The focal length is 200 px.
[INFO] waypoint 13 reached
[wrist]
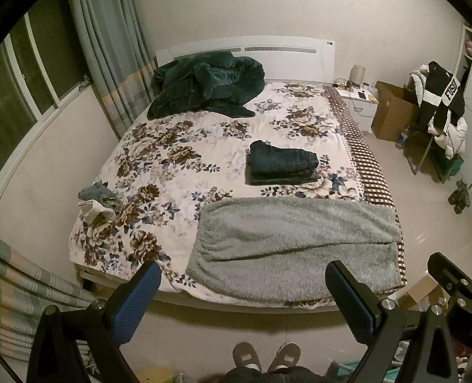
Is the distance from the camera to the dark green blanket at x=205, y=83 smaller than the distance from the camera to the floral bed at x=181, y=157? No
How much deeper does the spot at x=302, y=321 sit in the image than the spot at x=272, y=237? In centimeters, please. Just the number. 17.1
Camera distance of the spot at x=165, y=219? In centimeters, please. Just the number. 101.0
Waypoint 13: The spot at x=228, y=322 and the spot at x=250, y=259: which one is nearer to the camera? spot at x=250, y=259
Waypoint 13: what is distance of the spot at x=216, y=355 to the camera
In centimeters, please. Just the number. 95.7
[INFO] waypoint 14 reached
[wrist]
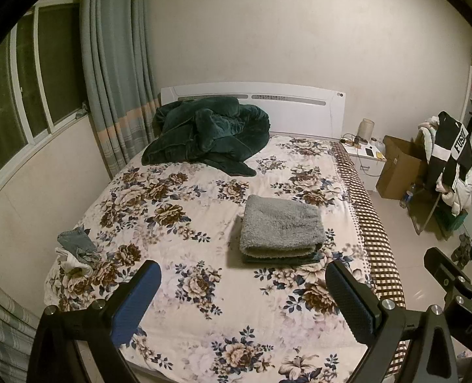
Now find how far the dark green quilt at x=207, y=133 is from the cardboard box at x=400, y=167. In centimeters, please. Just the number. 201.7
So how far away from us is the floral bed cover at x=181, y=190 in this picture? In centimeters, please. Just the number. 114.0
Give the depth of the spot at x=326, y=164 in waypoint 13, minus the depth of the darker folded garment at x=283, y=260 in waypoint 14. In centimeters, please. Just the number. 38.9
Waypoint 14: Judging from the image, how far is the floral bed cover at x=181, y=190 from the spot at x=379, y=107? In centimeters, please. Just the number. 208.8
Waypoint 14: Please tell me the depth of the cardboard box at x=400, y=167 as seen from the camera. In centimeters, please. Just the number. 161.6
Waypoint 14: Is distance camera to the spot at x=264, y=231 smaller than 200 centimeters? Yes
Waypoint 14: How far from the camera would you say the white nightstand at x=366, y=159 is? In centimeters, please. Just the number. 177.5
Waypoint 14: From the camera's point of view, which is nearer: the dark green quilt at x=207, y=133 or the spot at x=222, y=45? dark green quilt at x=207, y=133
